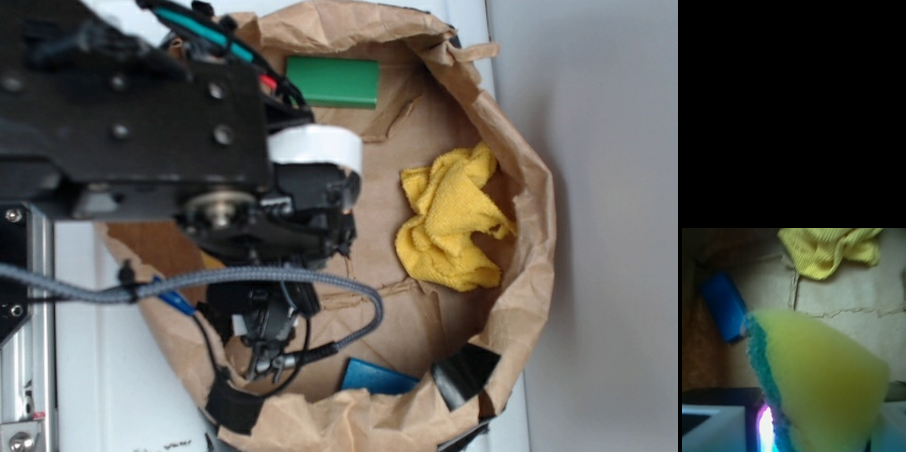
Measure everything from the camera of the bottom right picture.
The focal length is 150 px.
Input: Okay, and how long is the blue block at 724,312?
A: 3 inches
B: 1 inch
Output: A: 3 inches
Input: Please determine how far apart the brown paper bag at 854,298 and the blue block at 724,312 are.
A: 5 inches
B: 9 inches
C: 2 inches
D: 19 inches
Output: A: 5 inches
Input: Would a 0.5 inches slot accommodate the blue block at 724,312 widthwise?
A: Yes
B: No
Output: B: No
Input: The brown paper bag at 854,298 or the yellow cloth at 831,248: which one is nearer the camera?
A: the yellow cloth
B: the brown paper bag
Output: A: the yellow cloth
